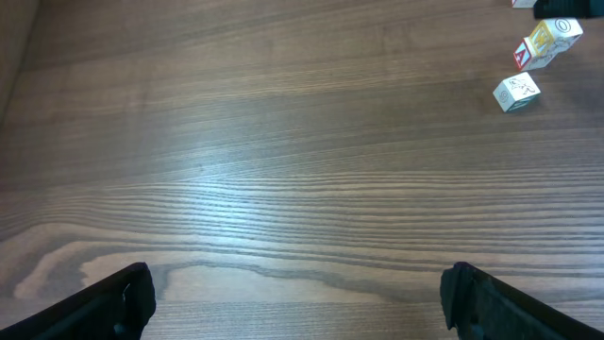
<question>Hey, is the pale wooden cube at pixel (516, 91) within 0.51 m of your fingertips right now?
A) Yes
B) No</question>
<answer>A</answer>
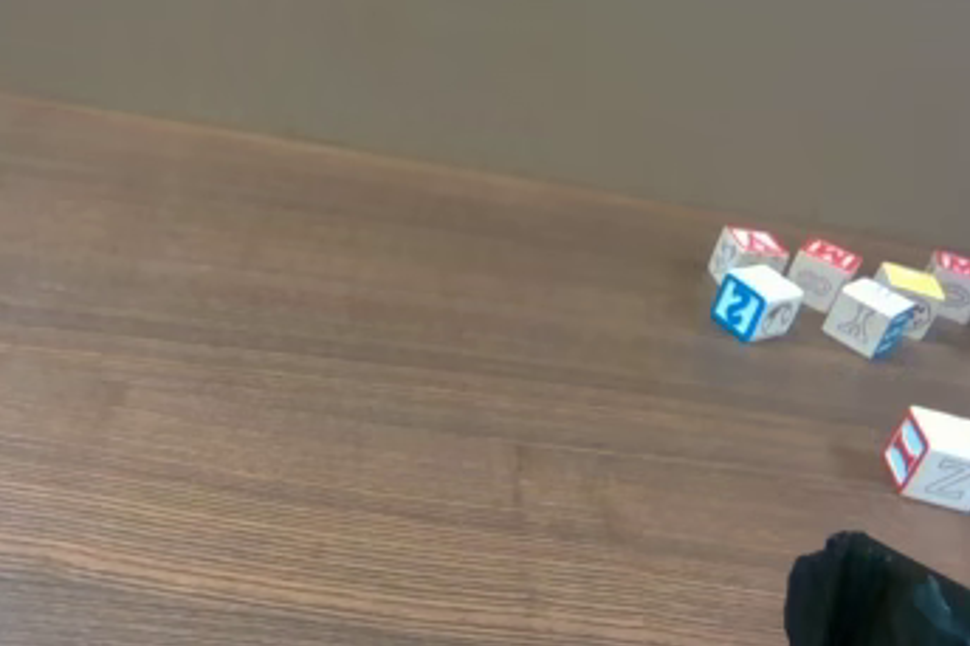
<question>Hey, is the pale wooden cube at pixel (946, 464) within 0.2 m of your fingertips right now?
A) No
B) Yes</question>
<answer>A</answer>
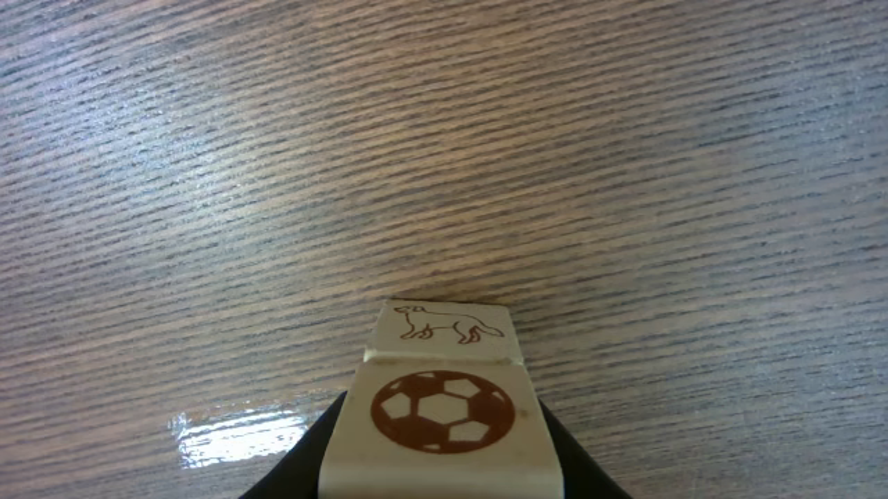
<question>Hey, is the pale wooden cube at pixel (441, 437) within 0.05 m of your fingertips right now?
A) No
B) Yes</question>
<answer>B</answer>
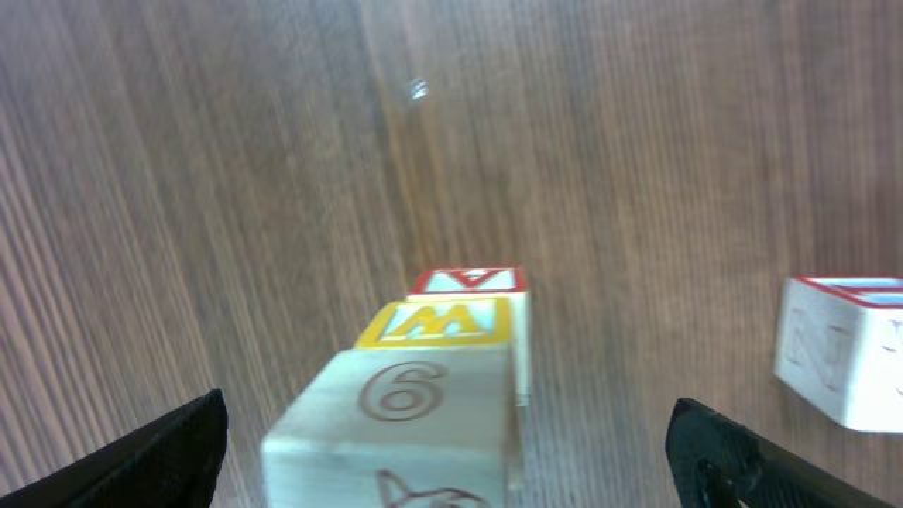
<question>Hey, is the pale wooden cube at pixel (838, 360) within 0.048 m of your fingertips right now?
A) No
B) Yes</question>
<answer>A</answer>
